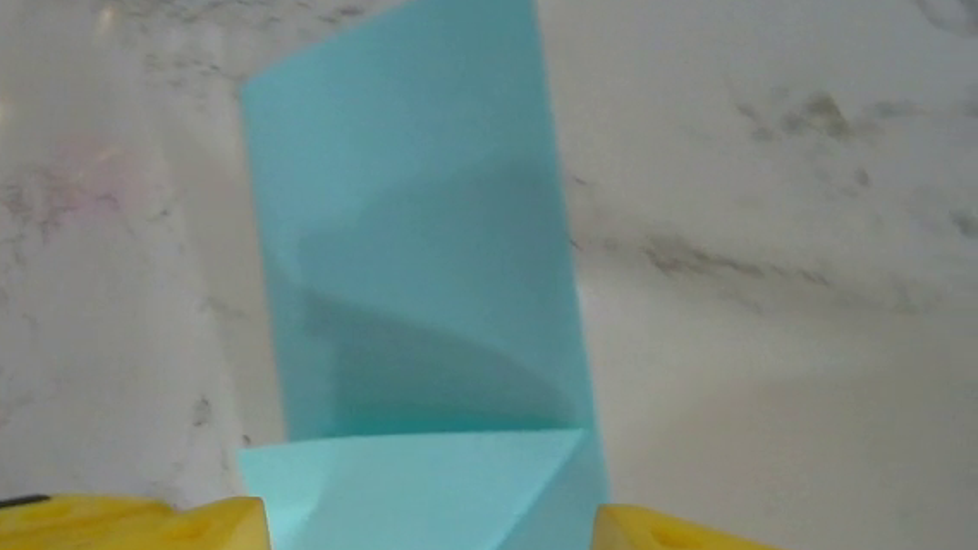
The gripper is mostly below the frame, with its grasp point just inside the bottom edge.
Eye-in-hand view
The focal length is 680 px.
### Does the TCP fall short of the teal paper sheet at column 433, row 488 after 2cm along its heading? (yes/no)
Yes.

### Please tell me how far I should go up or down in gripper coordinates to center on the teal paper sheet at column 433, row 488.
Down: 4.3cm.

